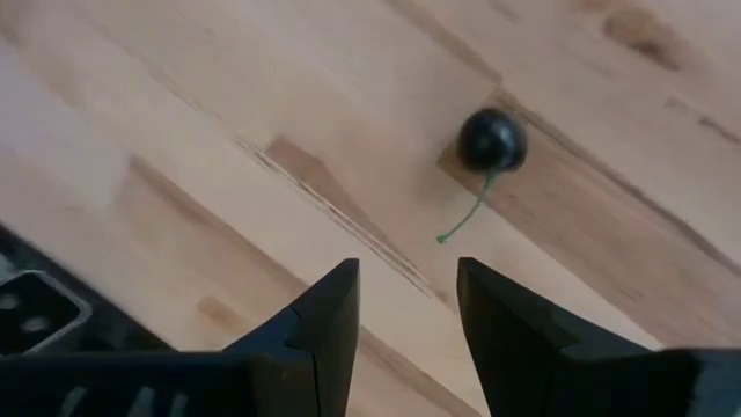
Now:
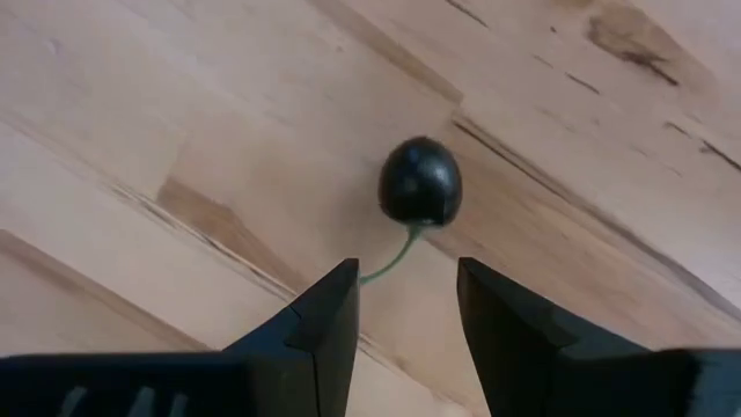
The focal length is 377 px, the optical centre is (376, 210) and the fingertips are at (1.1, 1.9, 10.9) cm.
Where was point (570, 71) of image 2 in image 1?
[588, 59]
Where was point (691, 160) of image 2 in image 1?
[691, 130]
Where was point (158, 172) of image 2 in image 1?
[269, 130]
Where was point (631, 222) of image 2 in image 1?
[640, 183]
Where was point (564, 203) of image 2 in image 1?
[583, 164]
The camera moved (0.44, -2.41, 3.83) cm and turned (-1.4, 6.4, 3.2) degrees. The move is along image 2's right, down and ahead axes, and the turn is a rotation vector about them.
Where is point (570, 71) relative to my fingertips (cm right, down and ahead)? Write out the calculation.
Match in image 1: (588, 59)
Lens distortion: small
With the camera's turn undone = (588, 59) rotated by (1.4, -6.4, -3.2) degrees = (529, 46)
Parallax in x = 529 - 570 = -41 px
Pixels from centre = 529 - 376 = 153 px
Depth = (focal length * move right - pixels from centre * move ahead) / parallax = (377 * 0.44 - 153 * 3.83) / (-41) = (165.88 - 585.99) / (-41) = -420.11 / (-41) = 10.2 cm
Right of the camera = (x - centre x) * depth / focal length = (570 - 376) * 10.2 / 377 = 5.2 cm
Down from the camera = (y - centre y) * depth / focal length = (71 - 210) * 10.2 / 377 = -3.8 cm
From the fingertips = (right, down, depth) - fingertips = (5.2, -3.8, 10.2) - (1.1, 1.9, 10.9) = (4.1, -5.7, -0.7) cm
Is that point where the fingertips would close? no
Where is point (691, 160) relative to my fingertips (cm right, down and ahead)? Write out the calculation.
Match in image 1: (691, 130)
Lens distortion: small
With the camera's turn undone = (691, 130) rotated by (1.4, -6.4, -3.2) degrees = (622, 112)
Parallax in x = 622 - 691 = -69 px
Pixels from centre = 622 - 376 = 246 px
Depth = (focal length * move right - pixels from centre * move ahead) / parallax = (377 * 0.44 - 246 * 3.83) / (-69) = (165.88 - 942.18) / (-69) = -776.3 / (-69) = 11.3 cm
Right of the camera = (x - centre x) * depth / focal length = (691 - 376) * 11.3 / 377 = 9.4 cm
Down from the camera = (y - centre y) * depth / focal length = (160 - 210) * 11.3 / 377 = -1.5 cm
From the fingertips = (right, down, depth) - fingertips = (9.4, -1.5, 11.3) - (1.1, 1.9, 10.9) = (8.3, -3.4, 0.4) cm
Is that point where the fingertips would close? no
